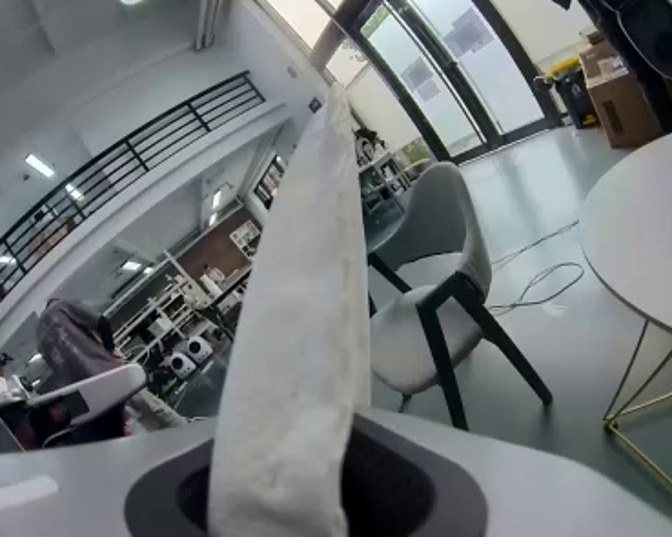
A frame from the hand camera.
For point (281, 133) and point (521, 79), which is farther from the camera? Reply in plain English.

It would be point (281, 133).

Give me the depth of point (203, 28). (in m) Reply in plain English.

Approximately 3.86 m.

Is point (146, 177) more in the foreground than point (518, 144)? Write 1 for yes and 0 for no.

0

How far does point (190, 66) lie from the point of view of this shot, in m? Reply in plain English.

Around 4.18 m.

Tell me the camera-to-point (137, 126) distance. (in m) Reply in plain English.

Approximately 3.72 m.

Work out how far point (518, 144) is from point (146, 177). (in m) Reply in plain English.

roughly 5.04 m

